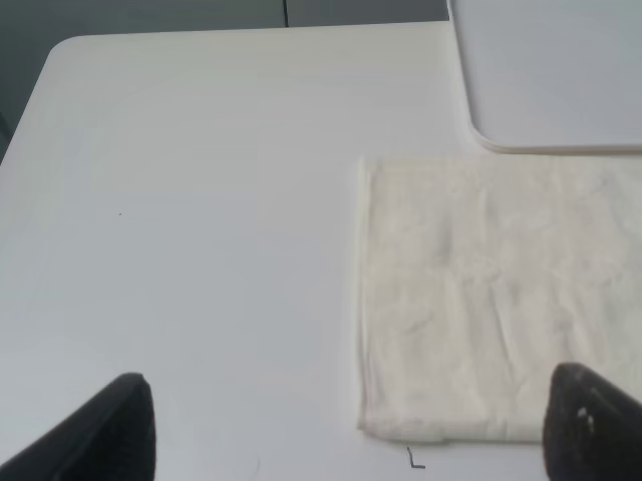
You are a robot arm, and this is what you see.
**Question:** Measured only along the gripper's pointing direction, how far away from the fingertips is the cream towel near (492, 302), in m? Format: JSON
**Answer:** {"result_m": 0.254}

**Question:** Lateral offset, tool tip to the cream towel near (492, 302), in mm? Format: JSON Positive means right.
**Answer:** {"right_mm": 108}

